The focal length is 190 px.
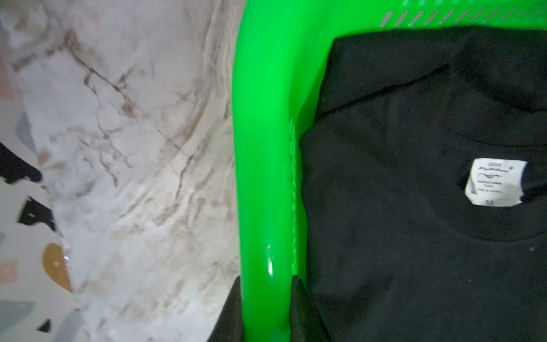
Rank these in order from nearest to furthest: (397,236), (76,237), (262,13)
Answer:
(262,13), (397,236), (76,237)

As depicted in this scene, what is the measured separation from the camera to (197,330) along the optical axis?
173 mm

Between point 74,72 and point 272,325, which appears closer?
point 272,325

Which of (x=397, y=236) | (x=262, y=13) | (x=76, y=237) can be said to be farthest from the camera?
(x=76, y=237)

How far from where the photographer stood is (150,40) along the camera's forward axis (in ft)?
0.467

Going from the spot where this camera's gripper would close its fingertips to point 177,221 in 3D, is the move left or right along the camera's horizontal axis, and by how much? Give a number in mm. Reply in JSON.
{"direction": "left", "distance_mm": 78}

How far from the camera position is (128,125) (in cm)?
15.0

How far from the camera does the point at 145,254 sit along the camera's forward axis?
0.538 ft

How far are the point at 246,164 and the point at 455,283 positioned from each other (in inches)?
7.51

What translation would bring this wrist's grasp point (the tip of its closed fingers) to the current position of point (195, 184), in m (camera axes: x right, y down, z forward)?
(-0.061, -0.044, 0.061)

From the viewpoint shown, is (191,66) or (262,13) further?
(191,66)

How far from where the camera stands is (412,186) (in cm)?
13.7

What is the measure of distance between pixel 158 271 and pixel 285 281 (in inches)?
5.90

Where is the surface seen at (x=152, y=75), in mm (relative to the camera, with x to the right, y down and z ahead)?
(-89, -72, 146)

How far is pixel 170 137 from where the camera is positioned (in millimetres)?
151

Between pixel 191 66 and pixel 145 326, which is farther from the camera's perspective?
pixel 145 326

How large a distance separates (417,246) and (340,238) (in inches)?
2.40

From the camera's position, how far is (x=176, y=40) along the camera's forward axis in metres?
0.142

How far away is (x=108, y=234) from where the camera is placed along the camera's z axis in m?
0.162

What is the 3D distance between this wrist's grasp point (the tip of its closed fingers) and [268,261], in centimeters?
3.9

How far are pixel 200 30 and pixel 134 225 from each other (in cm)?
15.4

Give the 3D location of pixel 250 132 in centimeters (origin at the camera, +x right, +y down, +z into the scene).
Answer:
(-0.6, -1.3, 6.3)

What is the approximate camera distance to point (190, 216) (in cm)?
16.0

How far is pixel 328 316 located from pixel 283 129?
153 millimetres

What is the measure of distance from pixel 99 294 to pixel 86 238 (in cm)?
5.0

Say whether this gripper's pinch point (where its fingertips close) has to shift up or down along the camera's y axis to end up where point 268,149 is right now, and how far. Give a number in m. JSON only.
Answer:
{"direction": "up", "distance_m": 0.059}

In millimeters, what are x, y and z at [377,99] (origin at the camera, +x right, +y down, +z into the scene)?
(68, -46, 122)
